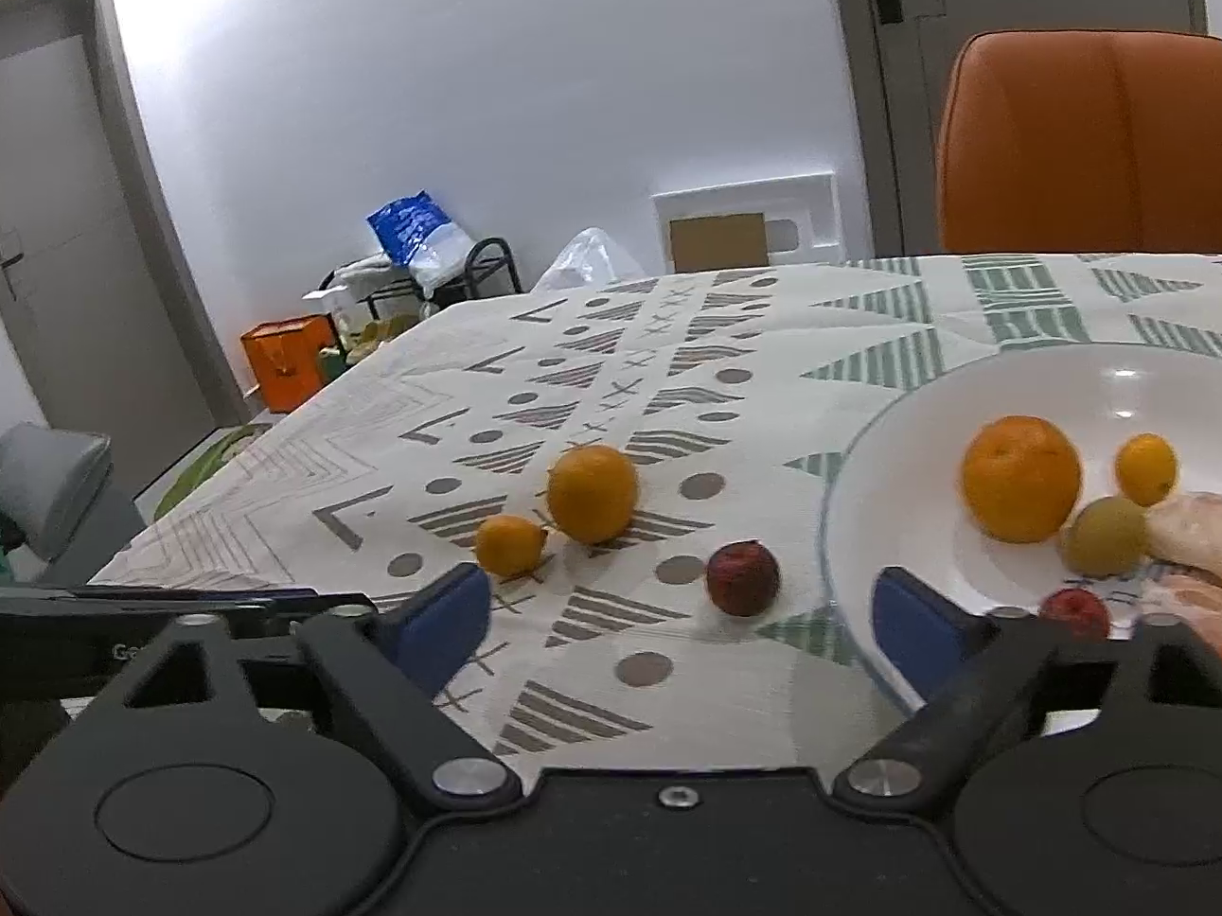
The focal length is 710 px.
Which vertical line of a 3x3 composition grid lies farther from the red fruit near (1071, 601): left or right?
left
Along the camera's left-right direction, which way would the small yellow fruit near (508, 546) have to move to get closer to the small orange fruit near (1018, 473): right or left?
right
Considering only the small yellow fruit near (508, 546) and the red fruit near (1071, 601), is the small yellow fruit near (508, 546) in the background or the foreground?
the background
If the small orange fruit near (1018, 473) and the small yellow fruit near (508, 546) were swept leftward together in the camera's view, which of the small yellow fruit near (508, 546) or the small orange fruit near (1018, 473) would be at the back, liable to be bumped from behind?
the small orange fruit
